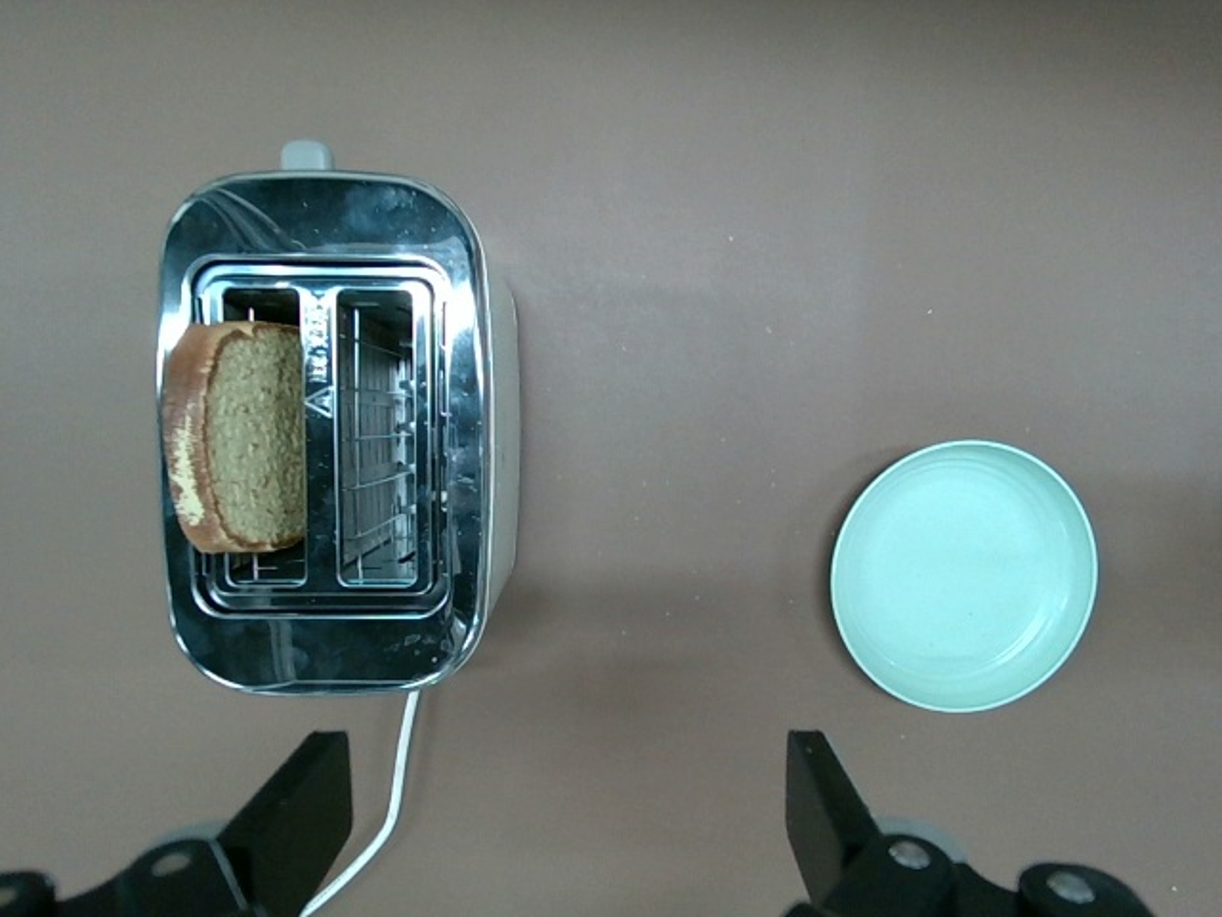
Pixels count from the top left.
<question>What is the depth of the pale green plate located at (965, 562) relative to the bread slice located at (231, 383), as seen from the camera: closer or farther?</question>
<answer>farther</answer>
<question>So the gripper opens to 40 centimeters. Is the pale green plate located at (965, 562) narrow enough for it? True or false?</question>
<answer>True.</answer>
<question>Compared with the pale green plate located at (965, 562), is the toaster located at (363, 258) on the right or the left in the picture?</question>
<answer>left</answer>
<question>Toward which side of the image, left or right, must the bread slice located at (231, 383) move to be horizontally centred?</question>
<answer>right</answer>
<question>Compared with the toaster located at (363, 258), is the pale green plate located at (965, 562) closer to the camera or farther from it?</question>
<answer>farther</answer>
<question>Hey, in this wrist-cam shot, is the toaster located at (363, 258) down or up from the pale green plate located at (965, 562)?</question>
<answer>up</answer>
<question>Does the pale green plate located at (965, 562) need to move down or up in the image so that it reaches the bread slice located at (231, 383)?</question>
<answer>up</answer>
